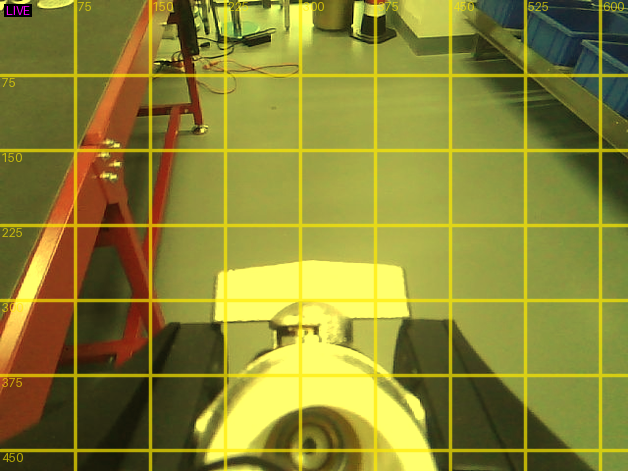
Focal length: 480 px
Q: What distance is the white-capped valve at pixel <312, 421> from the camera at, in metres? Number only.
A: 0.10
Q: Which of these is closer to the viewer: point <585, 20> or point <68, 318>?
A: point <68, 318>
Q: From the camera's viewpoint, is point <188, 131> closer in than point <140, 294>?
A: No
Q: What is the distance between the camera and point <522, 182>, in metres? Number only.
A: 2.12
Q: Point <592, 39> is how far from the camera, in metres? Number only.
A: 1.98
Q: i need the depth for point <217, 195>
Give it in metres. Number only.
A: 1.99
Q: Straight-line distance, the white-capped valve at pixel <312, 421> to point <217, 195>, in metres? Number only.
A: 1.93
